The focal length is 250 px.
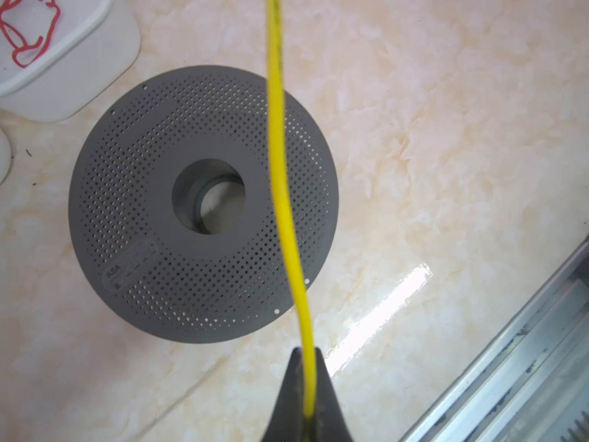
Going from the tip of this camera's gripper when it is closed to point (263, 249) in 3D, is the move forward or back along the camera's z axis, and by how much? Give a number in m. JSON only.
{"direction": "forward", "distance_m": 0.092}

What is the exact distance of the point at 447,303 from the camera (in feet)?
0.820

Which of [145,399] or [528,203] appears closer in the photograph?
[145,399]

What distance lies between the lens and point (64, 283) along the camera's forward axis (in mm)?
246

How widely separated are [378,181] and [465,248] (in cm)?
11.5

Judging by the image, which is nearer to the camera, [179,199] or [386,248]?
[179,199]

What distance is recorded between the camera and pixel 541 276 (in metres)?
0.255

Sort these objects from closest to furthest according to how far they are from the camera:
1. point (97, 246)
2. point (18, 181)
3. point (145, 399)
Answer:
point (97, 246), point (145, 399), point (18, 181)

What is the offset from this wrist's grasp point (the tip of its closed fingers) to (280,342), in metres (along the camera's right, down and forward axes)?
(-0.017, 0.060, 0.148)

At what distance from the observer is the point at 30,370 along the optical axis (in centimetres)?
23.6

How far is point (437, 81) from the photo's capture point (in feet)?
0.914

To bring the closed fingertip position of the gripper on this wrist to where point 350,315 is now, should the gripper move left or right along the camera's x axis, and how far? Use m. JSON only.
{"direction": "right", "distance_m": 0.053}

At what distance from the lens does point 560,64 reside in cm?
28.5

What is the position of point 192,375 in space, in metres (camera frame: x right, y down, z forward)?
(-0.095, 0.136, 0.237)

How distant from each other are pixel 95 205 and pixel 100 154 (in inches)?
1.43

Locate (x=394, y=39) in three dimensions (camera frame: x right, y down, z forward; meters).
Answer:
(0.117, -0.197, 0.284)

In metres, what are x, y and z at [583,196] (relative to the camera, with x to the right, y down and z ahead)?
(0.328, -0.026, 0.266)

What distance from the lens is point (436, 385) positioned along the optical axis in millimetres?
240

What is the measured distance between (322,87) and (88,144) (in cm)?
22.0

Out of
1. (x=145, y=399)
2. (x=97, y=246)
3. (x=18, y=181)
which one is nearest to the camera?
(x=97, y=246)

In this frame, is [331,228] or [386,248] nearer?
[331,228]

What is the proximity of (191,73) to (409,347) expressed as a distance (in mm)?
305

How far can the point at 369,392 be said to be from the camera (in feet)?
0.782

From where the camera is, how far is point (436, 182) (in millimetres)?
265

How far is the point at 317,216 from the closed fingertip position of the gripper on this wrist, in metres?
0.110

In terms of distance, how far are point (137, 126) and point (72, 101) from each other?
11.2cm

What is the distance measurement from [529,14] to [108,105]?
0.499 metres
